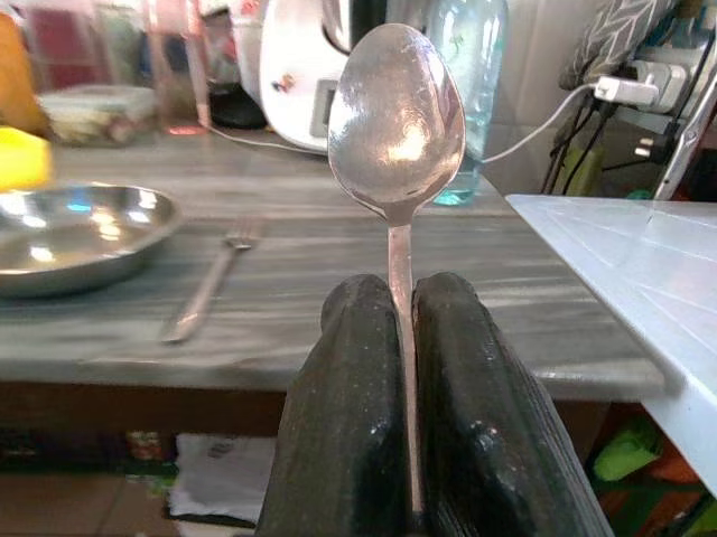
Prompt: How far off is the spoon @ [396, 112] from whoever took this picture? (Unit: cm) Round it.
Response: 12

Prompt: The surface at [678, 319] vs the surface at [415, 99]: how much deeper into the scene is the first? (Unit: cm) Round it.
Response: 17

Prompt: What depth would a depth sensor at the camera report for the surface at [393, 97]? (Unit: cm) Round it.
Response: 12

